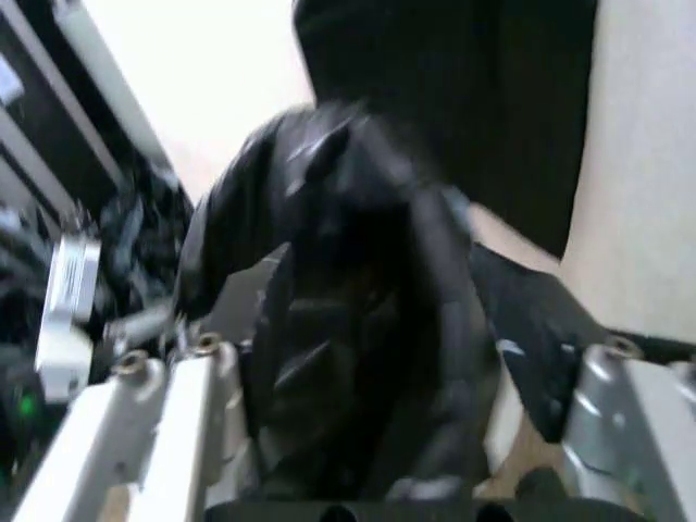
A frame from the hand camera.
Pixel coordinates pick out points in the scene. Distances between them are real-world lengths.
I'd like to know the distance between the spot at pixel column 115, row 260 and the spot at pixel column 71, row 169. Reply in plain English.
In the real scene, the spot at pixel column 115, row 260 and the spot at pixel column 71, row 169 are separated by 22.0 centimetres, point to point.
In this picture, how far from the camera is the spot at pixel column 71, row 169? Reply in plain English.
The spot at pixel column 71, row 169 has a depth from the camera of 98.4 centimetres.
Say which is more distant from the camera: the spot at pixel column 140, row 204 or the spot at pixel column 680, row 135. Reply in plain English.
Of the spot at pixel column 140, row 204 and the spot at pixel column 680, row 135, the one sitting further away is the spot at pixel column 140, row 204.
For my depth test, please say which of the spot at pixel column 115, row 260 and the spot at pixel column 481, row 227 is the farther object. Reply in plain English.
Depth comparison of the spot at pixel column 115, row 260 and the spot at pixel column 481, row 227: the farther is the spot at pixel column 115, row 260.
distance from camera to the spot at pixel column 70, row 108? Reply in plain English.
Looking through the camera, the spot at pixel column 70, row 108 is about 95.6 centimetres away.
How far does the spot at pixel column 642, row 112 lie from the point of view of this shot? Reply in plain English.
As far as I can tell, the spot at pixel column 642, row 112 is 34.2 centimetres from the camera.
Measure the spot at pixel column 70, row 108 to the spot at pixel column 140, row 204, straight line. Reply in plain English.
A straight line from the spot at pixel column 70, row 108 to the spot at pixel column 140, row 204 would be 25.1 centimetres long.
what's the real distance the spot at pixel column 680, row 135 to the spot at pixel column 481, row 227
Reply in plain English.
Taking depth into account, the spot at pixel column 680, row 135 and the spot at pixel column 481, row 227 are 21.6 centimetres apart.
